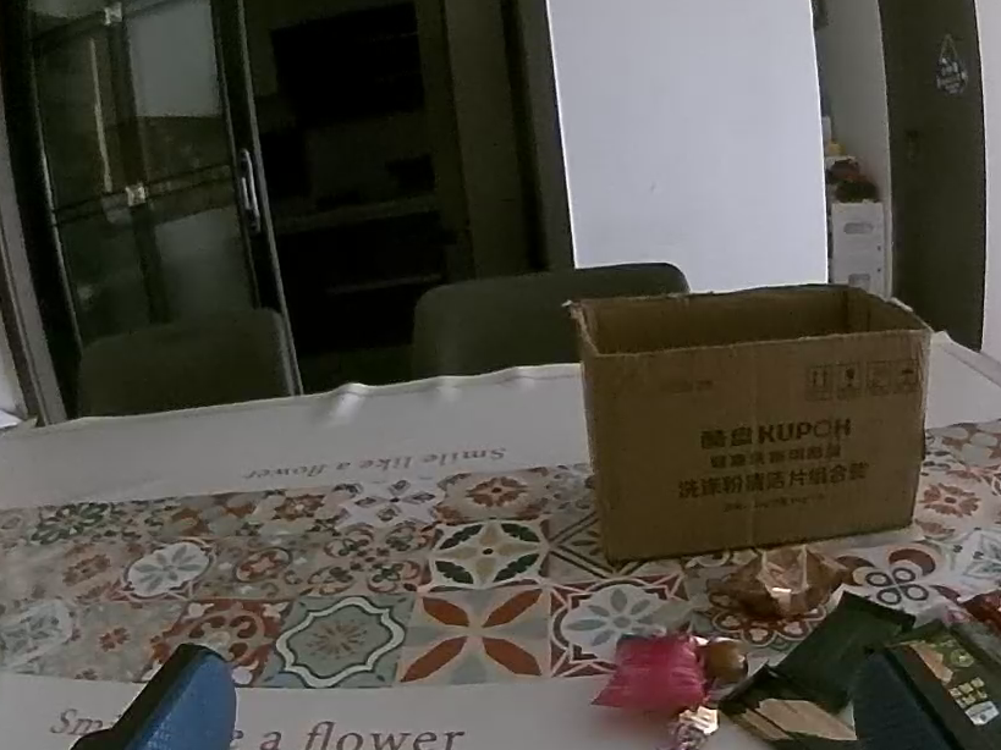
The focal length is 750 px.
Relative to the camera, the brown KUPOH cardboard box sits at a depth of 46 centimetres.
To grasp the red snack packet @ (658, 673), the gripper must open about 5 centimetres.
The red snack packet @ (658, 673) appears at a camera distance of 37 centimetres.
